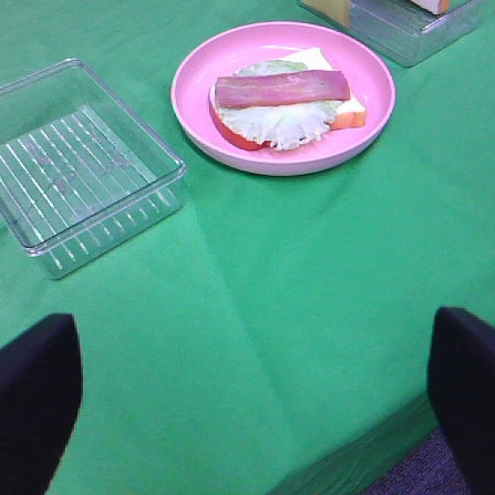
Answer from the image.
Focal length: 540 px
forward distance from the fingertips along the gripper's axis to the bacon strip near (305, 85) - 16.5 inches.
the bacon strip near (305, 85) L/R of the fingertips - Right.
